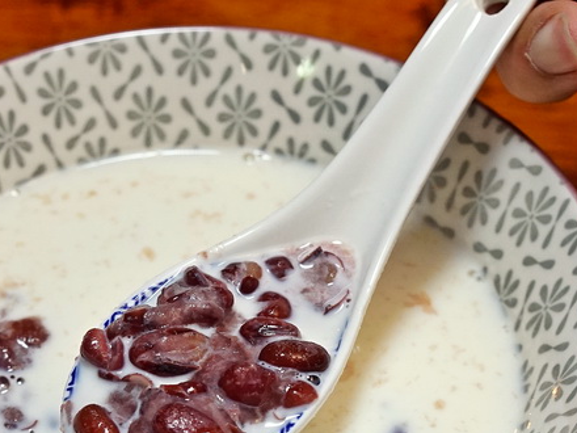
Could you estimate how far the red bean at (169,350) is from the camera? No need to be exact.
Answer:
Around 0.25 meters.
